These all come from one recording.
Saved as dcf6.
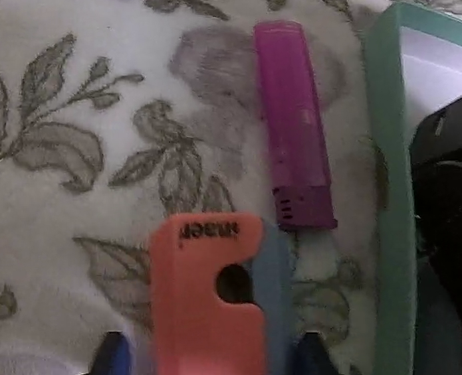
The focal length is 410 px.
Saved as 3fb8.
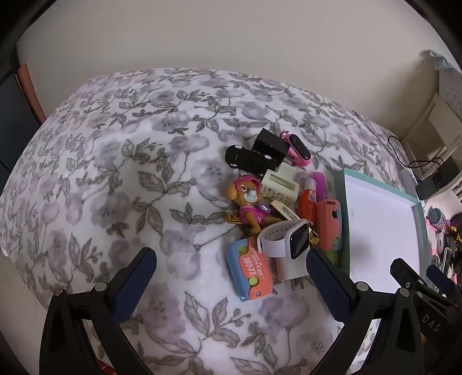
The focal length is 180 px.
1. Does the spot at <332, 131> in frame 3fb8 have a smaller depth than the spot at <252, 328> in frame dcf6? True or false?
false
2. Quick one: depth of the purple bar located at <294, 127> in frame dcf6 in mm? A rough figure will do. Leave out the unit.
138
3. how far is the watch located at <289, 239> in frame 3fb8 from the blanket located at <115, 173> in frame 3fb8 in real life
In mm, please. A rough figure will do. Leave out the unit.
268
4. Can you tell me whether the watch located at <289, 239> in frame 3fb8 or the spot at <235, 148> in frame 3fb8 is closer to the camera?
watch located at <289, 239> in frame 3fb8
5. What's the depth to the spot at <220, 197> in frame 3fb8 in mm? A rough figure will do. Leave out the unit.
238
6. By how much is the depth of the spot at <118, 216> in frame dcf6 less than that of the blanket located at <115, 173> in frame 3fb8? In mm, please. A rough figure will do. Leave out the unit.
114
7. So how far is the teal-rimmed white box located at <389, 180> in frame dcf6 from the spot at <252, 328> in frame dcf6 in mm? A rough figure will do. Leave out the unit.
68
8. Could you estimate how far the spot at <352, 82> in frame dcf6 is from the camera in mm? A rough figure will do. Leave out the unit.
158
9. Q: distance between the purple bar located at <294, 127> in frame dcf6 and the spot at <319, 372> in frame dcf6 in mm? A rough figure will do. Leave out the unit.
80
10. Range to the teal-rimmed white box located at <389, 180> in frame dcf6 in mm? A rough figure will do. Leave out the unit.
132
